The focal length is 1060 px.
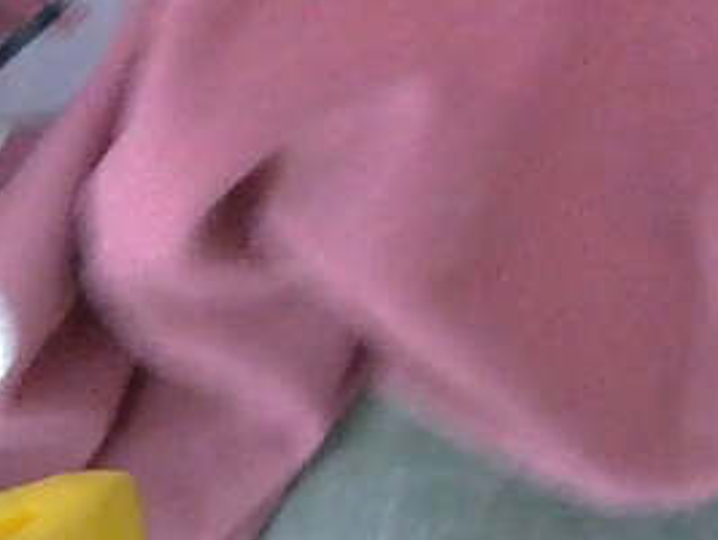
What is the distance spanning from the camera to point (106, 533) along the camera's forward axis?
9.2 centimetres

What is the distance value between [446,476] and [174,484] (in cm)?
4.3

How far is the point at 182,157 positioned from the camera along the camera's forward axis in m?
0.13

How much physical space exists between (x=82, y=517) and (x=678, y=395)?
0.09 metres

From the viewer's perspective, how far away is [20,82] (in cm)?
16.9

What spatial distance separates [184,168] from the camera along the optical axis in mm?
126

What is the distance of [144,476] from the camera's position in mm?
177

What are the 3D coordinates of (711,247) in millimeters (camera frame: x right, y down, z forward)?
(50, -3, 146)

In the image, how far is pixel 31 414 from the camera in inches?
6.40

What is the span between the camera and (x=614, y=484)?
0.470 feet

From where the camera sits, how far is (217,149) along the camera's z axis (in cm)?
12.6

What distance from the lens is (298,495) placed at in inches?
6.96

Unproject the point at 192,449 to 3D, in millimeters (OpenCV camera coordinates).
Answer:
(-25, 28, 175)

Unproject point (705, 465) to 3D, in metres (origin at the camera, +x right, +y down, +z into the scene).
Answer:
(0.048, 0.027, 0.145)
